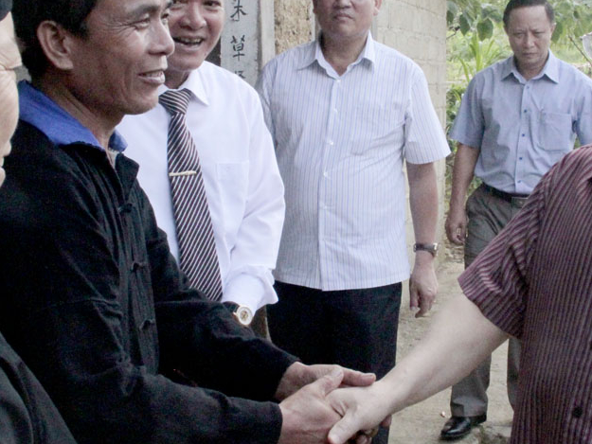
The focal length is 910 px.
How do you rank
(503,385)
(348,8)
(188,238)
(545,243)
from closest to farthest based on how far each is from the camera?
1. (545,243)
2. (188,238)
3. (348,8)
4. (503,385)

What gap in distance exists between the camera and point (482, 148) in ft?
16.4

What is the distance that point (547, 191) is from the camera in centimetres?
204

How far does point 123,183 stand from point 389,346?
1.99 metres

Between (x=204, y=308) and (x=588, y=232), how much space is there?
90cm

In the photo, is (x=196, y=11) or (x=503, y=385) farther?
(x=503, y=385)

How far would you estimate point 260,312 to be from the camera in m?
4.07

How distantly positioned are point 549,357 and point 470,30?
8157 mm

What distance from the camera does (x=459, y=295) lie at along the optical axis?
211 centimetres

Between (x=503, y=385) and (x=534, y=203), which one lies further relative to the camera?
(x=503, y=385)

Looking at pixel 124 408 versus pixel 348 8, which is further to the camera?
pixel 348 8

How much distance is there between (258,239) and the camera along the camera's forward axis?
2993mm

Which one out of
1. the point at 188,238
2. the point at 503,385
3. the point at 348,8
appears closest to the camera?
the point at 188,238

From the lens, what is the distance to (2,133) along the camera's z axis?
1152 mm

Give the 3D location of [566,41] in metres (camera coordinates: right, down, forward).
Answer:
(3.28, -2.19, 10.98)

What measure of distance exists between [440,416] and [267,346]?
10.6ft

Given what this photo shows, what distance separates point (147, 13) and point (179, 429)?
89cm

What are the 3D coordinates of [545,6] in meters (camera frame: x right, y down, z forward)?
(1.34, -1.16, 4.88)

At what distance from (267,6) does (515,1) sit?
1.75 meters

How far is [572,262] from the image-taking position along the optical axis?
187 centimetres

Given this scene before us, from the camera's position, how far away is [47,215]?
5.49 feet

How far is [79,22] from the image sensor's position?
1.92 metres

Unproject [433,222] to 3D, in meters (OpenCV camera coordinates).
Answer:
(0.60, 0.00, 3.97)
